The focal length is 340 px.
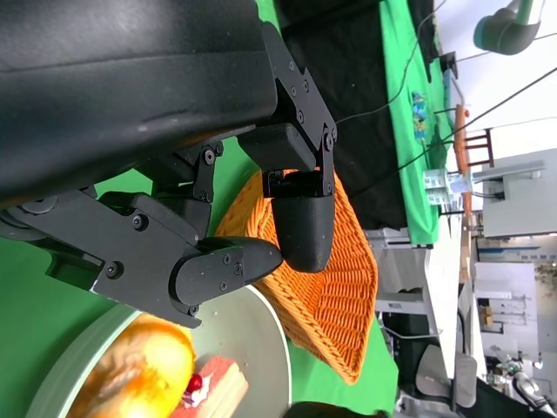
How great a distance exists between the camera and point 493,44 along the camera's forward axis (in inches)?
48.61

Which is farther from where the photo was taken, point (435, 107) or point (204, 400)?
point (435, 107)

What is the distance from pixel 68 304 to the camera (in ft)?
0.80

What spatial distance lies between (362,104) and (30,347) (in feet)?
2.62

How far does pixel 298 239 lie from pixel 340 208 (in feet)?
1.15

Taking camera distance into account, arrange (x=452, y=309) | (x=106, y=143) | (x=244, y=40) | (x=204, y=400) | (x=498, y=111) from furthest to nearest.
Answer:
(x=498, y=111) > (x=452, y=309) > (x=204, y=400) > (x=244, y=40) > (x=106, y=143)

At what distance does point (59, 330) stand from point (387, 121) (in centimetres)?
79.6

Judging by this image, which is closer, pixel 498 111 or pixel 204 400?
pixel 204 400

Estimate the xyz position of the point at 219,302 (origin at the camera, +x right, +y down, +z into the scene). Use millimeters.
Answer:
(-56, 81, 296)

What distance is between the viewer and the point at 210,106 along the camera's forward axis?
70mm

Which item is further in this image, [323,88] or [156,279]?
[323,88]

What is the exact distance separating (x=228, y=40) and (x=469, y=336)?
8.535ft

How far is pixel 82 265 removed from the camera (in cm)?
7.3

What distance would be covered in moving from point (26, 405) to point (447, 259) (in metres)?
1.42

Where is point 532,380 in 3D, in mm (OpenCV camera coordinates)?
(1437, 988, 1953)

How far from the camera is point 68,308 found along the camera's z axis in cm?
24.3

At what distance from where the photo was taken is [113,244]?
0.07m

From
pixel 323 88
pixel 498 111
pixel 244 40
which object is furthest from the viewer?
pixel 498 111

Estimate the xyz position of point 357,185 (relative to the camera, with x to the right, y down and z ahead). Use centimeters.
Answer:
(20.8, -6.9, 97.9)

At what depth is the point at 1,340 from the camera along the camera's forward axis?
21.1 centimetres

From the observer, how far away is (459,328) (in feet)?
6.74

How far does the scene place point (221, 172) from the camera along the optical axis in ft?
1.29

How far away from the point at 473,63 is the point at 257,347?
1891 mm
